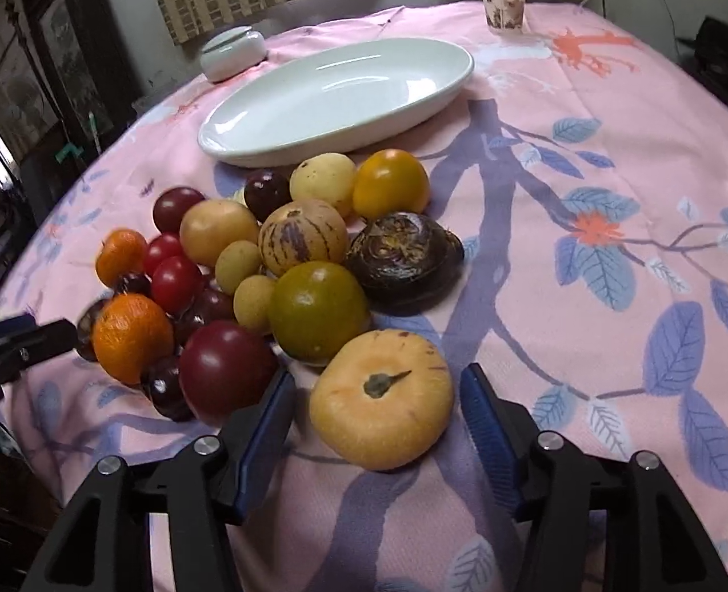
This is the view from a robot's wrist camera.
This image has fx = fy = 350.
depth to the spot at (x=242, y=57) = 52.5 centimeters
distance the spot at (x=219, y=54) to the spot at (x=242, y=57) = 4.8 centimeters
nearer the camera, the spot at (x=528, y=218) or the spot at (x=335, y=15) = the spot at (x=528, y=218)
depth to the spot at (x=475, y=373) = 10.3 centimeters
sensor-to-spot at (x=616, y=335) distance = 10.8 centimeters
